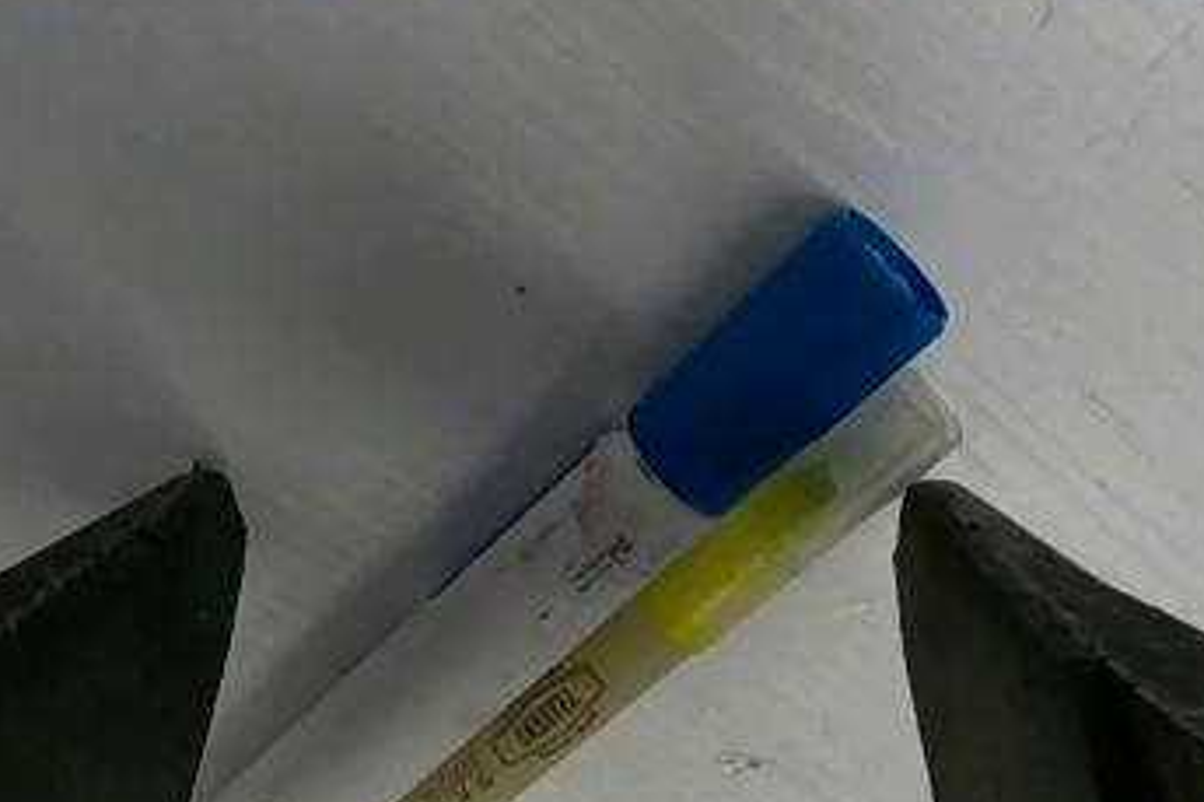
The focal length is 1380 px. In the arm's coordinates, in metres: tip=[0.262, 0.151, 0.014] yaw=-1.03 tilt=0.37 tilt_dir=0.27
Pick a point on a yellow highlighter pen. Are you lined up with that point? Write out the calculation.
Yellow highlighter pen: pixel (897, 432)
Where the gripper would land: (561, 511)
Offset right in the image ≈ 0.034 m
Offset up in the image ≈ 0.011 m
Image right, in the arm's axes = (cos(yaw), sin(yaw)) = (cos(-1.03), sin(-1.03)) = (0.515, -0.857)
Image up, in the arm's axes = (-sin(yaw), cos(yaw)) = (0.857, 0.515)
Move = offset right × image right + offset up × image up = 0.034 × (0.515, -0.857) + 0.011 × (0.857, 0.515) = (0.027, -0.023) m
Goal = tip + move = (0.262, 0.151) + (0.027, -0.023) = (0.289, 0.128) m
Distance to move = √(0.027² + (-0.023)²) = 0.035 m
Lined up (within 0.02 m)? 0.035 ≥ 0.02, so no
